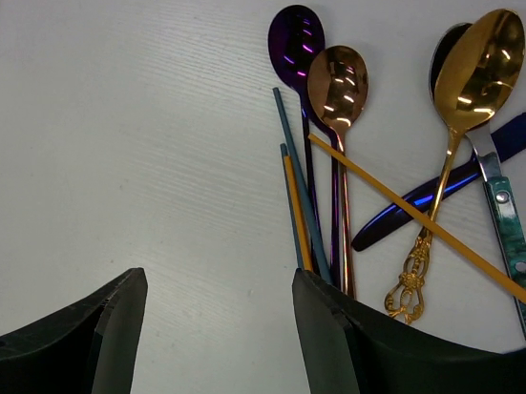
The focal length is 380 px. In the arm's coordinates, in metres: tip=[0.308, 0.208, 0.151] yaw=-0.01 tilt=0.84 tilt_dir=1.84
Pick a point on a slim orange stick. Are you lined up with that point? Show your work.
Slim orange stick: pixel (478, 261)
Where the gripper would land, going straight down: (278, 240)
Gap right in the image ≈ 0.130 m
Gap up in the image ≈ -0.011 m
Image right, in the arm's axes = (cos(yaw), sin(yaw)) = (cos(-0.01), sin(-0.01)) = (1.000, -0.010)
Image up, in the arm's axes = (-sin(yaw), cos(yaw)) = (0.010, 1.000)
Move = gap right × image right + gap up × image up = 0.130 × (1.000, -0.010) + (-0.011) × (0.010, 1.000) = (0.130, -0.012) m
Goal = tip + move = (0.308, 0.208) + (0.130, -0.012) = (0.438, 0.196) m
Distance to move = √(0.130² + (-0.012)²) = 0.131 m
Lined up (within 0.02 m)? 0.131 ≥ 0.02, so no
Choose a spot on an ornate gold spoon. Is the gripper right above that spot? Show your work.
Ornate gold spoon: pixel (480, 71)
Where the gripper would land, going straight down: (278, 240)
Gap right in the image ≈ 0.125 m
Gap up in the image ≈ 0.105 m
Image right, in the arm's axes = (cos(yaw), sin(yaw)) = (cos(-0.01), sin(-0.01)) = (1.000, -0.010)
Image up, in the arm's axes = (-sin(yaw), cos(yaw)) = (0.010, 1.000)
Move = gap right × image right + gap up × image up = 0.125 × (1.000, -0.010) + 0.105 × (0.010, 1.000) = (0.126, 0.104) m
Goal = tip + move = (0.308, 0.208) + (0.126, 0.104) = (0.434, 0.312) m
Distance to move = √(0.126² + 0.104²) = 0.163 m
Lined up (within 0.02 m)? 0.163 ≥ 0.02, so no
